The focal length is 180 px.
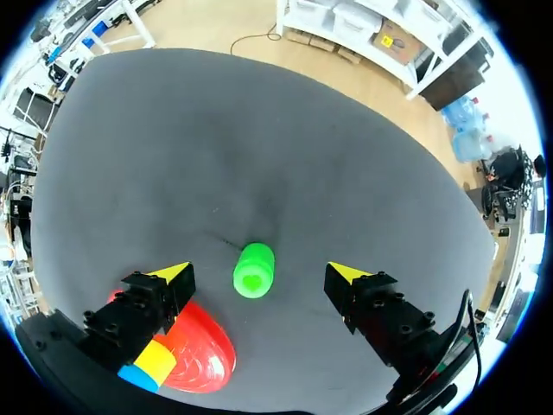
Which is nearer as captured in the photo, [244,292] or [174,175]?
[244,292]

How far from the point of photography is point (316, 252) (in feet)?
0.490

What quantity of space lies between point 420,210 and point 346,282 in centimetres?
15.2

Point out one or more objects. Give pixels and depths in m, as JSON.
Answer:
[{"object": "green cylinder", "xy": [253, 270], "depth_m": 0.100}]

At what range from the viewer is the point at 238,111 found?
0.512 feet

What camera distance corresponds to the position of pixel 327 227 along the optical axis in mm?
150

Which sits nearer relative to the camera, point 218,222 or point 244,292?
point 244,292

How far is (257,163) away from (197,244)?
0.288 feet

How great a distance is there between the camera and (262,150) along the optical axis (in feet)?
0.505

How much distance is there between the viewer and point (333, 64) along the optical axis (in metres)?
0.891

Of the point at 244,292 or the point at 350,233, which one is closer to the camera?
the point at 244,292

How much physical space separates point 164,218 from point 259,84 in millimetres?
161

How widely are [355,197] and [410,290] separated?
0.458ft

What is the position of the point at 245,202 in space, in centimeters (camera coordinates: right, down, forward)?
(-1.7, 0.1, 15.2)

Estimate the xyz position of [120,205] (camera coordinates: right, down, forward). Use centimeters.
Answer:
(-16.0, 0.4, 15.4)

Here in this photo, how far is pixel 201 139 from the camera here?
0.509 feet

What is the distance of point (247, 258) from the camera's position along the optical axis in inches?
4.37

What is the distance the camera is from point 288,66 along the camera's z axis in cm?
90.6
